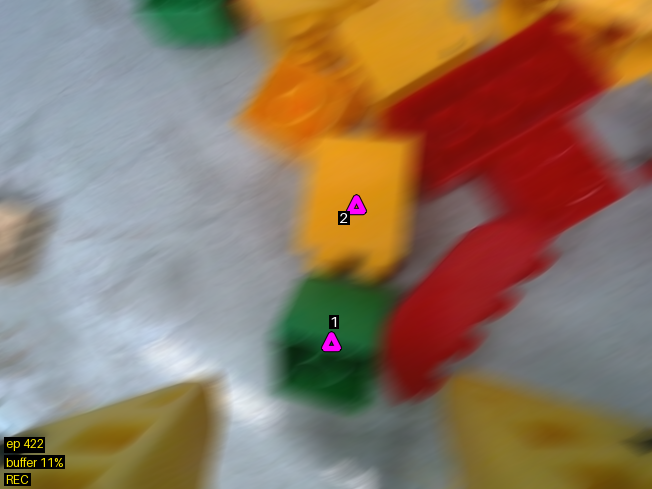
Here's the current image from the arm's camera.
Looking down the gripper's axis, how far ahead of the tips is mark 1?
0.9 inches
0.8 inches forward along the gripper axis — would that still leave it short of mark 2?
yes
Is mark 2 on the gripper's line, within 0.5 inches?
no
